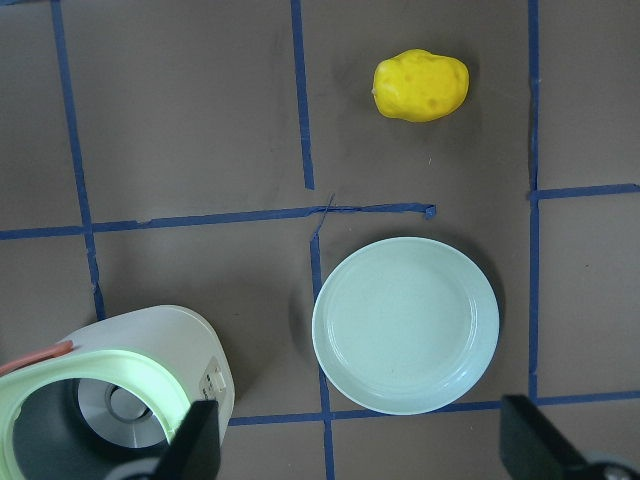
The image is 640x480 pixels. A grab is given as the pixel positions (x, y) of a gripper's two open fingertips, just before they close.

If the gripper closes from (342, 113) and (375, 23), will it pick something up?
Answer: No

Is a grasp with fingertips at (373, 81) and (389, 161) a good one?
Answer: No

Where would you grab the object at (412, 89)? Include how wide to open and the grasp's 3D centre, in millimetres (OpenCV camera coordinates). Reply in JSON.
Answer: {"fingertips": [[406, 132], [428, 43]], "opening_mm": 85, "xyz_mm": [89, -144, 449]}

